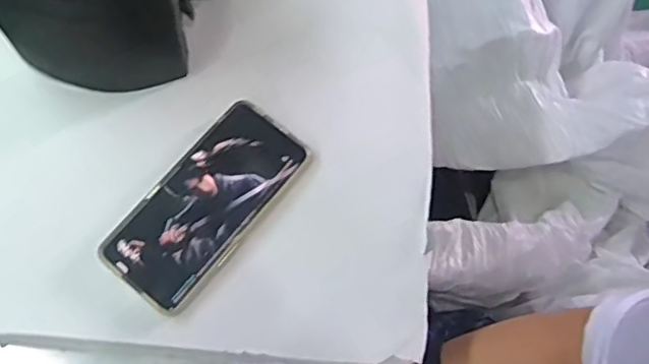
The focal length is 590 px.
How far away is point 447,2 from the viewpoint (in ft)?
2.473

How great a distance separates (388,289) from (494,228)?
0.237 metres

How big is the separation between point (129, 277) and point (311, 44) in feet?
0.816

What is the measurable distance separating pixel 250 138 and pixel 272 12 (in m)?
0.134

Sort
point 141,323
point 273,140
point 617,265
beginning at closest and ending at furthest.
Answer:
point 141,323 < point 273,140 < point 617,265

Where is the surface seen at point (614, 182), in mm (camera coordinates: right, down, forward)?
(361, 1, 733)

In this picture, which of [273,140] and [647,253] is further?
[647,253]

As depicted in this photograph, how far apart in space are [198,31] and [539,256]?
0.425 meters

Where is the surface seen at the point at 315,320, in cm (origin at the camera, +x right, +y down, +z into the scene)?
(-0.6, 9.9, 41.8)

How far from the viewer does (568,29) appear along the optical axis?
0.802 meters

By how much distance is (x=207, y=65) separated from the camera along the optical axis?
501 millimetres

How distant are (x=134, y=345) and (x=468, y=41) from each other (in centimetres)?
52.2

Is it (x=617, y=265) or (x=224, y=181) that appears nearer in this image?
(x=224, y=181)

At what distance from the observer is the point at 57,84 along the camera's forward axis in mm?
486

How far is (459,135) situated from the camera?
0.732 m

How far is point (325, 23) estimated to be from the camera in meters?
0.524

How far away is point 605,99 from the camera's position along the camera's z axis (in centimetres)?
70.7

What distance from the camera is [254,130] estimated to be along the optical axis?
1.497 feet

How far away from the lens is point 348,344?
41.5cm

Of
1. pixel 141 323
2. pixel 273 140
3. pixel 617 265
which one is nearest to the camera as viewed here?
pixel 141 323

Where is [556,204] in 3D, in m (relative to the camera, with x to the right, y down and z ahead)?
(0.282, 0.028, 0.715)

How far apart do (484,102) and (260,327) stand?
1.427 ft
